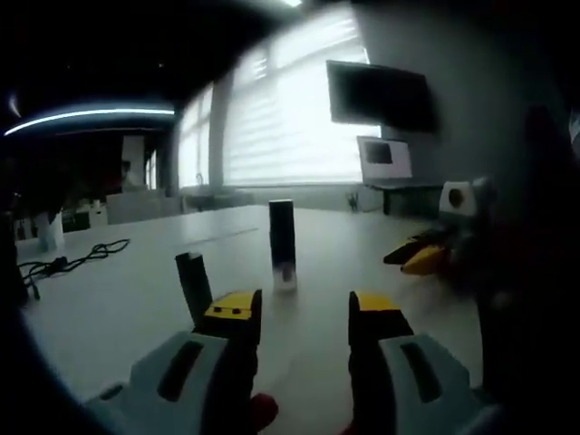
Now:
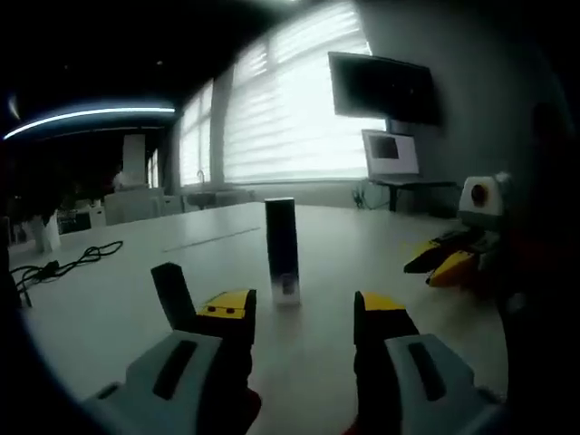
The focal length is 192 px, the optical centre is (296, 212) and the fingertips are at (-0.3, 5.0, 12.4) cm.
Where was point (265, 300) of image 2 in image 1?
[266, 292]
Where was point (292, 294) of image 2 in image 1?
[290, 282]
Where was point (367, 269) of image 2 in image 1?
[360, 267]
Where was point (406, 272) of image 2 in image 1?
[386, 263]
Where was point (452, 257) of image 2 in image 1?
[424, 250]
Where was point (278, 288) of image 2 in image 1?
[278, 276]
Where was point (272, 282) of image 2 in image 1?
[273, 273]
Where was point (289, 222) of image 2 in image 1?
[289, 222]
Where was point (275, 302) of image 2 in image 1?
[276, 290]
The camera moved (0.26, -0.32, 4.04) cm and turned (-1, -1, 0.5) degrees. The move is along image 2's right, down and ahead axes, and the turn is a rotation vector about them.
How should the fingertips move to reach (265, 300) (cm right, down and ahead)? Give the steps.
Match in image 1: (266, 292)
Lens distortion: too large to triangulate
Depth by eye ≈ 21.8 cm
Right of the camera ≈ -3.9 cm
Down from the camera ≈ 10.9 cm
From the fingertips = (right, down, depth) - fingertips = (-3.9, 10.9, 21.8) - (-0.3, 5.0, 12.4) = (-3.6, 5.9, 9.4) cm
Would the fingertips close on that exact spot? no
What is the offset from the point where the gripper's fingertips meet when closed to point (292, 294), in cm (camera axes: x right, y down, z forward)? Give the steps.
Match in image 1: (290, 282)
Lens distortion: too large to triangulate
Depth by eye ≈ 19.8 cm
Right of the camera ≈ -0.5 cm
Down from the camera ≈ 9.1 cm
From the fingertips = (right, down, depth) - fingertips = (-0.5, 9.1, 19.8) - (-0.3, 5.0, 12.4) = (-0.2, 4.1, 7.4) cm
Would the fingertips close on that exact spot? no
